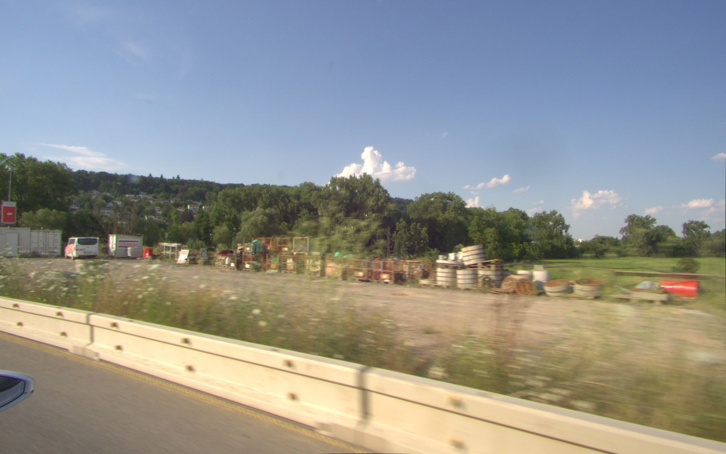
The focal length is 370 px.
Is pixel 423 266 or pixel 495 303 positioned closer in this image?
pixel 495 303

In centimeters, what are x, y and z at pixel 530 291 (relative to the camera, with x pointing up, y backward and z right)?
(-184, -1228, 552)

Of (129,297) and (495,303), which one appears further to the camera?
(495,303)

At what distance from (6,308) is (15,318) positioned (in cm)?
37

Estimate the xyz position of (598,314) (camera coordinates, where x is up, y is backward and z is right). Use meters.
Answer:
(-1.78, -8.49, 5.36)

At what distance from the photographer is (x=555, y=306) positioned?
9.68 meters

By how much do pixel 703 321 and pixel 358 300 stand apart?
7815mm

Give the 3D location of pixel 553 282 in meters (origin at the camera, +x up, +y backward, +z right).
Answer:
(-1.76, -14.08, 7.19)

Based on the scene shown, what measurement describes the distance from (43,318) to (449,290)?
36.5ft

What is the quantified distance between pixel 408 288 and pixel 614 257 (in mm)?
10658

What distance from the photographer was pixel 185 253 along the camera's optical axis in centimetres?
2981

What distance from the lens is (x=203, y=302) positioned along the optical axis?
523 centimetres

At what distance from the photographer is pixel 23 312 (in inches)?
225

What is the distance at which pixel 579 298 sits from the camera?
10988 millimetres

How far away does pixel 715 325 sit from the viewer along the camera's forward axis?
743 centimetres

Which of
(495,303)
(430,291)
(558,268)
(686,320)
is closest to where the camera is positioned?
(686,320)

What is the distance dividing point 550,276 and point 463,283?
119 inches

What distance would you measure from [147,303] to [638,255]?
5.61 meters

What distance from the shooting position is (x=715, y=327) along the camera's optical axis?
23.8ft

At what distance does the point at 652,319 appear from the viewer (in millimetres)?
7956

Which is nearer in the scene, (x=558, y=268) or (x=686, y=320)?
(x=686, y=320)

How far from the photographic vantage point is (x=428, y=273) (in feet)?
56.0

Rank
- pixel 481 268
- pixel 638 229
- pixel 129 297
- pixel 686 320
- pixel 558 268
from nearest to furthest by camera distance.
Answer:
pixel 638 229 → pixel 129 297 → pixel 686 320 → pixel 481 268 → pixel 558 268
